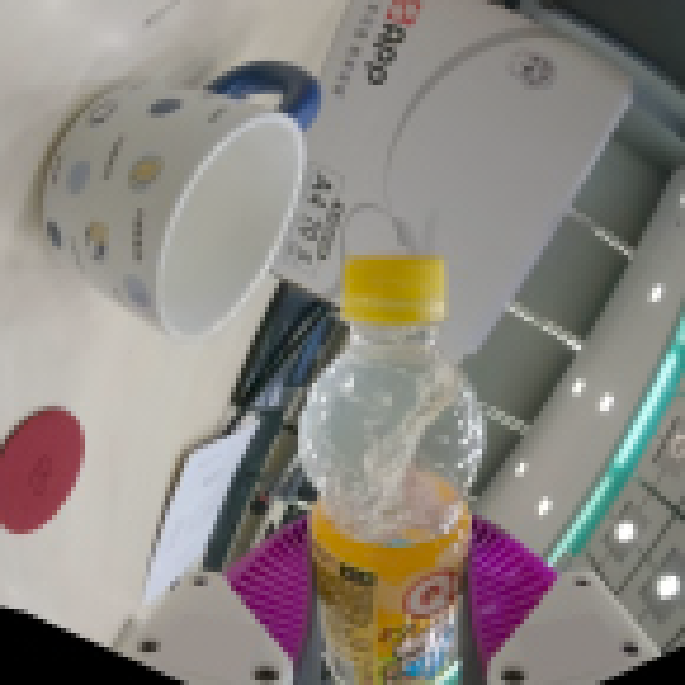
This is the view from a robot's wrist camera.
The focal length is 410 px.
| the surface at (337, 266) depth from viewpoint | 0.38 m |
| farthest of the surface at (186, 271) and the surface at (611, 370) | The surface at (611, 370) |
| camera depth of the surface at (488, 219) | 0.30 m |
| nearer item, the surface at (545, 488) vs the surface at (630, 470) | The surface at (630, 470) |
| range to the surface at (649, 526) | 2.01 m |
